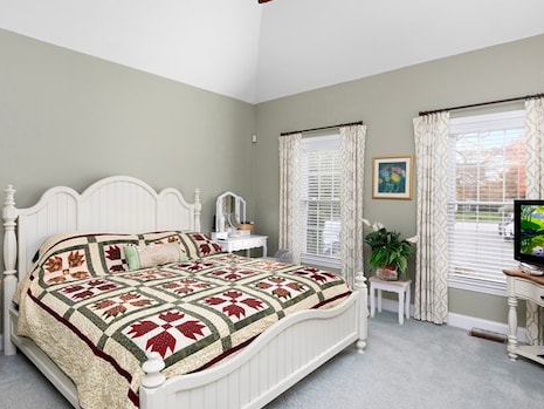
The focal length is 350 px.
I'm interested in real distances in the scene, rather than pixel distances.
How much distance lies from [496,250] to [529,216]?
0.70 metres

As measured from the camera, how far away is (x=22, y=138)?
3.05m

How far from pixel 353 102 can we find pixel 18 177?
12.8 ft

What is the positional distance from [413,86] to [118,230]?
147 inches

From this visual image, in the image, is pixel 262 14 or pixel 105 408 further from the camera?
pixel 262 14

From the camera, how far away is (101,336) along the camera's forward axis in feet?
6.01

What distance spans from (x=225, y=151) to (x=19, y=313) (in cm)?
327

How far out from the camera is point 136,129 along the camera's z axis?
13.0 feet

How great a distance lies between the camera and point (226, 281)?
2774mm

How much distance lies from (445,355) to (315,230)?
2251 mm

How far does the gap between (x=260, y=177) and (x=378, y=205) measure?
76.1 inches

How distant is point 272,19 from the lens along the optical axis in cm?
438

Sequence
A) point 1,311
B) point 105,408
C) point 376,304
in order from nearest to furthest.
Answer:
point 105,408 < point 1,311 < point 376,304

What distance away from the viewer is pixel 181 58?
13.6 feet

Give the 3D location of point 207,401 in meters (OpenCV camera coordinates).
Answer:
(-0.33, 1.00, 1.78)

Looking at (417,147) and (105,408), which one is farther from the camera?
(417,147)

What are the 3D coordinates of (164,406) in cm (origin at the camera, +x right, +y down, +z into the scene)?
(-48, 89, 153)

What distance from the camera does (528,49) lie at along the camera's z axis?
348 centimetres

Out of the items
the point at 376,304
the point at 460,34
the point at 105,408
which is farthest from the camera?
the point at 376,304

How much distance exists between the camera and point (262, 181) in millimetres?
5537

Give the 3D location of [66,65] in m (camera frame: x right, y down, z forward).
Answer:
(-2.10, -1.42, 3.31)

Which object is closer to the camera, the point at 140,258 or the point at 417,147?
the point at 140,258

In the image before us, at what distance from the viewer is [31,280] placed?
2653mm
